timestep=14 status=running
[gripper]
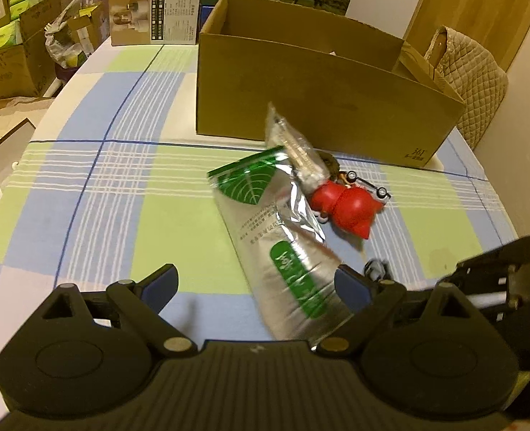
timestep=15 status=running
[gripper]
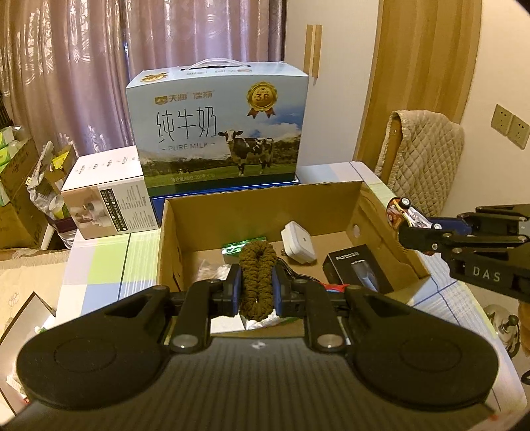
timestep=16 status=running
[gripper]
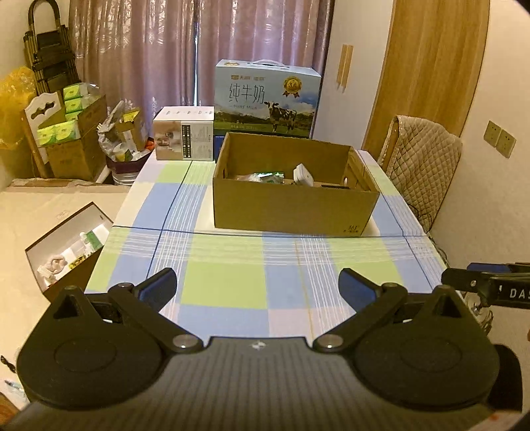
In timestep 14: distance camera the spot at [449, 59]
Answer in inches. About 21.1 inches
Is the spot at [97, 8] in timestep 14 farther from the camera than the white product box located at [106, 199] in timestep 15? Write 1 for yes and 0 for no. 1
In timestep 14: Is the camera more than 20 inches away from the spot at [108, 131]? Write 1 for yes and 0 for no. 0
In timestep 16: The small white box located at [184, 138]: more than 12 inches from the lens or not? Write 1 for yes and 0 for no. 1
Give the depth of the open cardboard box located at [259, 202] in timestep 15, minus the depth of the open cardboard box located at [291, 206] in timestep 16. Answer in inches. -3.4 inches
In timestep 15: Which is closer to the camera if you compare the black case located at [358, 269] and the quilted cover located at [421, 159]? The black case
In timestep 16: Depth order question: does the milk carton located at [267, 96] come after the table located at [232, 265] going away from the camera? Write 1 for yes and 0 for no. 1
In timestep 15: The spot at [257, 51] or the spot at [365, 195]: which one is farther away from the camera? The spot at [257, 51]
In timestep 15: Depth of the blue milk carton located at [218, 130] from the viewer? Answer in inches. About 14.0 inches
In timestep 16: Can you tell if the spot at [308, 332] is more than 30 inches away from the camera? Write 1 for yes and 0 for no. 0
